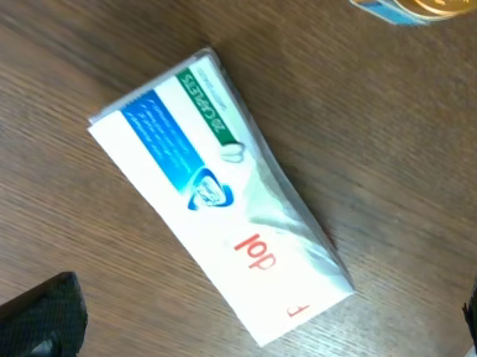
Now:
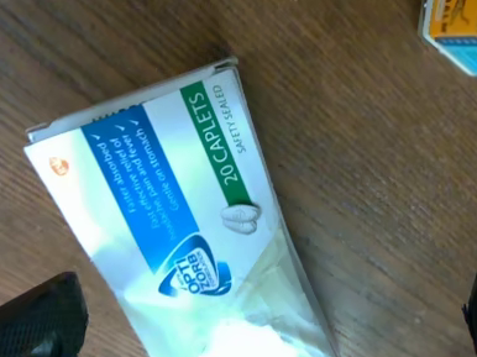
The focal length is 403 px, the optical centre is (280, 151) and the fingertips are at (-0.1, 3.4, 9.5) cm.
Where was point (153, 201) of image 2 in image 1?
[173, 150]
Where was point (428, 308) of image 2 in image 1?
[403, 209]
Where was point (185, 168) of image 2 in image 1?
[189, 125]
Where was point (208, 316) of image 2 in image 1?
[223, 221]
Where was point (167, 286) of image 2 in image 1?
[192, 204]
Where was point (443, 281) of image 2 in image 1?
[409, 186]
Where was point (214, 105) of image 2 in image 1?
[199, 81]
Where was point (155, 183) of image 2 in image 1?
[171, 138]
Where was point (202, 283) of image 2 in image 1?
[214, 199]
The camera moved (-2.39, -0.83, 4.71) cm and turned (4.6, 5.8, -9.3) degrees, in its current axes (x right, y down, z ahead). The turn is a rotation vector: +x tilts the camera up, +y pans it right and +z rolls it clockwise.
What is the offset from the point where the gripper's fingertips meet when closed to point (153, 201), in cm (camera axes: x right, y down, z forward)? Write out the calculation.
Same point in image 1: (173, 150)
Lens distortion: small, but the point shifts too little to triangulate reliably
Depth by eye ≈ 9.2 cm
Right of the camera = (x - centre x) · depth / focal length = (153 - 280) · 9.2 / 403 = -2.9 cm
Down from the camera = (y - centre y) · depth / focal length = (201 - 151) · 9.2 / 403 = 1.1 cm
From the fingertips = (right, down, depth) - fingertips = (-2.9, 1.1, 9.2) - (-0.1, 3.4, 9.5) = (-2.8, -2.3, -0.3) cm
Between the fingers? no
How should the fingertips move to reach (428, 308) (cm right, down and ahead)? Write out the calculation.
Same point in image 1: (403, 209)
Lens distortion: small
With the camera's turn undone = (403, 209) rotated by (-4.6, -5.8, 9.3) degrees = (348, 256)
Disparity in x = 348 - 428 = -80 px
Pixels from centre = 348 - 280 = 68 px
Depth = (focal length · move right - pixels from centre · move ahead) / disparity = (403 · (-2.39) - 68 · 4.71) / (-80) = (-963.17 - 320.28) / (-80) = -1283.45 / (-80) = 16.0 cm
Right of the camera = (x - centre x) · depth / focal length = (428 - 280) · 16.0 / 403 = 5.9 cm
Down from the camera = (y - centre y) · depth / focal length = (308 - 151) · 16.0 / 403 = 6.2 cm
From the fingertips = (right, down, depth) - fingertips = (5.9, 6.2, 16.0) - (-0.1, 3.4, 9.5) = (6.0, 2.8, 6.5) cm
Between the fingers? no
